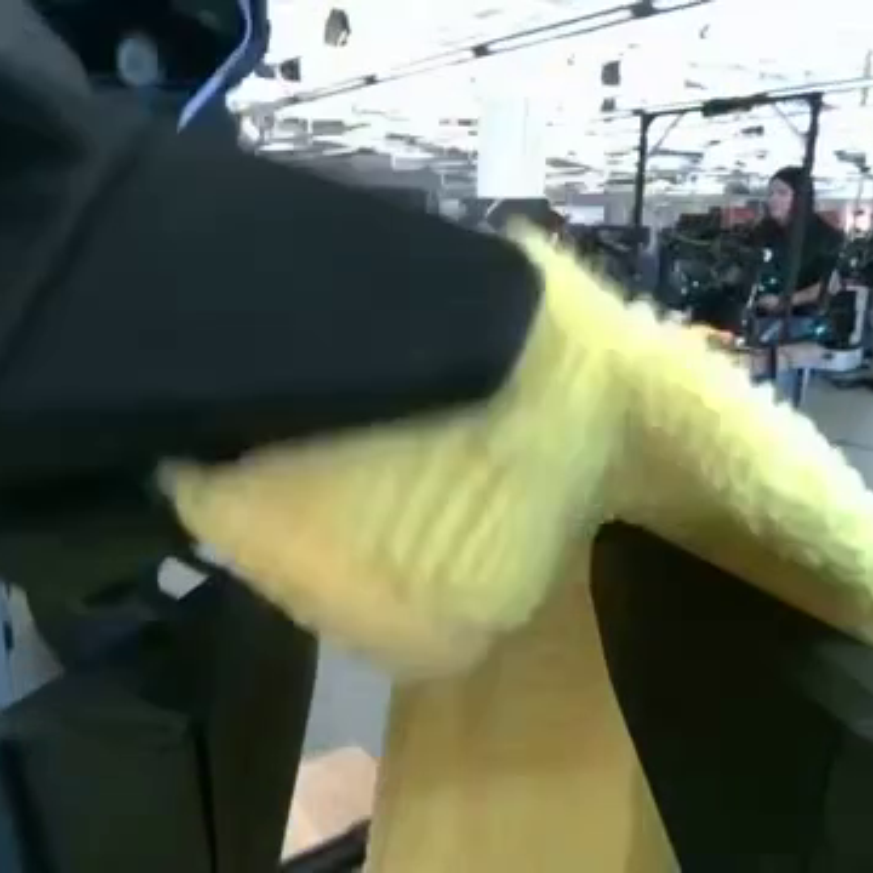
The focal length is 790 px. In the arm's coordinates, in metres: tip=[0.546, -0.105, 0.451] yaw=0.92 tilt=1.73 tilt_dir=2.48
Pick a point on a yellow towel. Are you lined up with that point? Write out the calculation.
Yellow towel: at (406, 529)
Where the gripper would land, going straight down: (447, 735)
Error right in the image ≈ -0.007 m
Error up in the image ≈ -0.039 m (measured in the arm's xy plane; from this camera angle, the point appears above the landing spot)
Image right, in the arm's axes = (cos(yaw), sin(yaw)) = (cos(0.92), sin(0.92)) = (0.606, 0.796)
Image up, in the arm's axes = (-sin(yaw), cos(yaw)) = (-0.796, 0.606)
Move = error right · image right + error up · image up = -0.007 · (0.606, 0.796) + (-0.039) · (-0.796, 0.606) = (0.027, -0.029) m
Goal = tip + move = (0.546, -0.105) + (0.027, -0.029) = (0.573, -0.134) m
Distance to move = √(0.027² + (-0.029)²) = 0.040 m
Lined up (within 0.02 m)? 0.040 ≥ 0.02, so no
